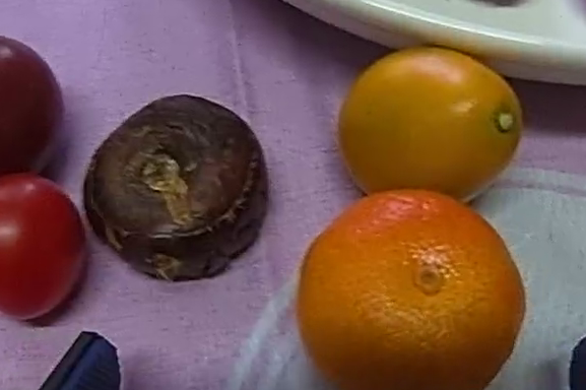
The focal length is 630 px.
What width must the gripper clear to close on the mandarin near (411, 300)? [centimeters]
about 4.1 cm

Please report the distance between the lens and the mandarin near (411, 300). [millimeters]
about 103 mm

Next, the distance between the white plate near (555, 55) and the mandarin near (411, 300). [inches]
about 2.6 in

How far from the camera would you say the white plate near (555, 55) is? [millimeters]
about 131 mm

